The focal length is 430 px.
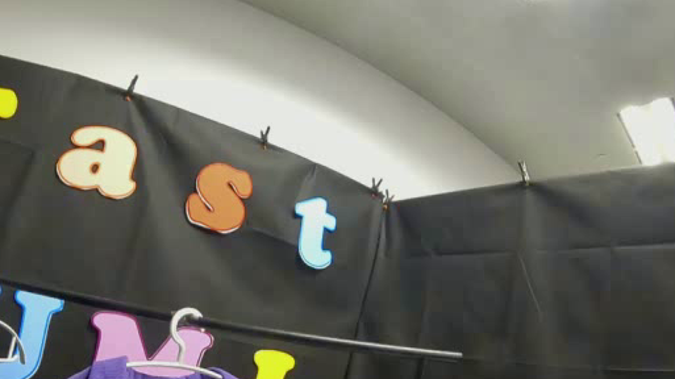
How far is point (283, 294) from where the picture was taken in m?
1.31

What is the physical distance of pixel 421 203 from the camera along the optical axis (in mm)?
1452

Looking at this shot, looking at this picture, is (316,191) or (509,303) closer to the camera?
(509,303)

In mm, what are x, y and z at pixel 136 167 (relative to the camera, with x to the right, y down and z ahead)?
(-584, -87, 1143)

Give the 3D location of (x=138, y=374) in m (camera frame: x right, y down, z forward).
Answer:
(-0.278, 0.309, 0.509)

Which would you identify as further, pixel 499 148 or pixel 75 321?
pixel 499 148

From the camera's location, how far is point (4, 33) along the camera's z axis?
130.5cm

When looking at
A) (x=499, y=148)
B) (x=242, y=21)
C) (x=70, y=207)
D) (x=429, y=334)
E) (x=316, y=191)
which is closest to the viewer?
(x=70, y=207)

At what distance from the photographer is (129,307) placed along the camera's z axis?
549 mm

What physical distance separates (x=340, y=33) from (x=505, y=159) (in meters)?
1.66

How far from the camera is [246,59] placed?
202.0 centimetres

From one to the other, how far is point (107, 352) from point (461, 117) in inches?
105.34

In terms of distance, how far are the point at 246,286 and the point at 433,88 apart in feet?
6.57

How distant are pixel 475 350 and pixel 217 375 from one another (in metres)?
0.80

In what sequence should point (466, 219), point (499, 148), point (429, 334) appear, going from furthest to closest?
1. point (499, 148)
2. point (466, 219)
3. point (429, 334)

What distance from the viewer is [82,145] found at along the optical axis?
104.9cm

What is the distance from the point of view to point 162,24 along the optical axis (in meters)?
1.82

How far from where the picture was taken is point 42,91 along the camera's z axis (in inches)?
40.32

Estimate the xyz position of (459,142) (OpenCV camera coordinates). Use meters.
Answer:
(0.862, -0.381, 2.820)

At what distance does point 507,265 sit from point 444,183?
1330 millimetres

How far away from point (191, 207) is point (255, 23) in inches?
57.95

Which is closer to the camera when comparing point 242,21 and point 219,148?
point 219,148

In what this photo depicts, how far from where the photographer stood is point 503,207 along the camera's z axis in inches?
54.06
